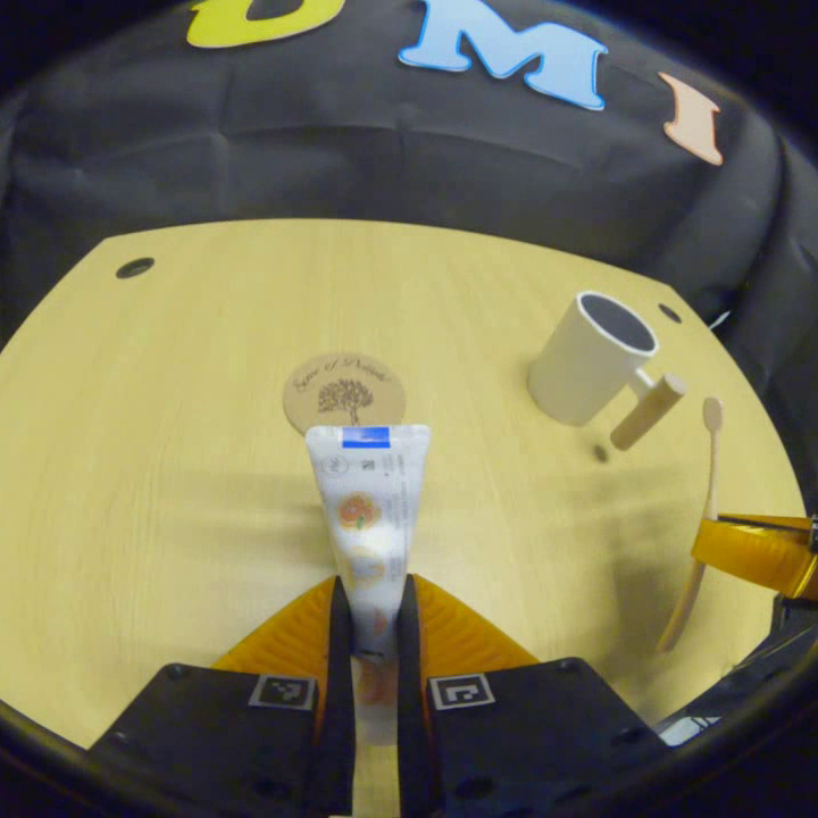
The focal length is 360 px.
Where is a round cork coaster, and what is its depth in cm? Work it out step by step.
Location: (341, 390)
Edges: (283, 396), (401, 384)
Size in pixels = sqrt((401 - 283)^2 + (396 - 384)^2) = 119 px
Physical size: about 9.8 cm
Distance from the camera = focal length * physical size / size in pixels = 360 * 9.8 / 119 = 29.6 cm
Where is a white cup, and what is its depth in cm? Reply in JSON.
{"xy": [598, 350], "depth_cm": 24.0}
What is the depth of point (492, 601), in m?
0.201
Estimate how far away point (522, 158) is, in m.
0.502
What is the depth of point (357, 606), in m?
0.109
